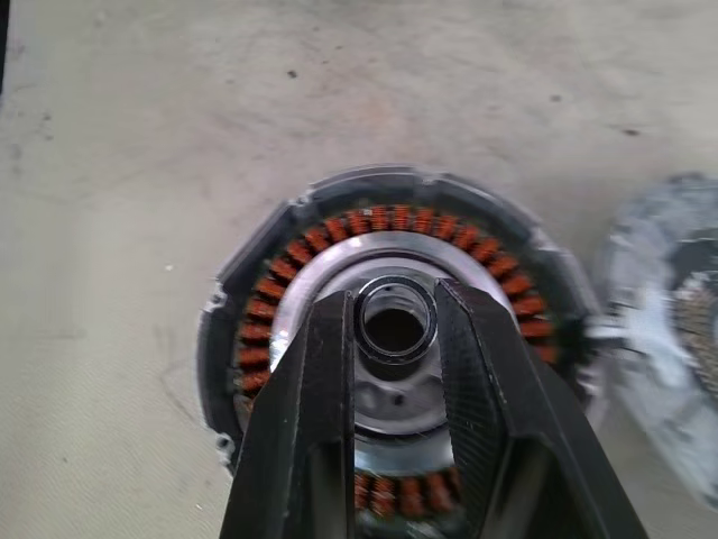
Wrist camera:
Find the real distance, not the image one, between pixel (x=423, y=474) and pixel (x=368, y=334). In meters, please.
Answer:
roughly 0.034 meters
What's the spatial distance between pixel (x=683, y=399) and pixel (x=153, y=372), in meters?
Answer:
roughly 0.136 meters
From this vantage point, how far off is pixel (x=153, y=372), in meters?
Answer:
roughly 0.129 meters
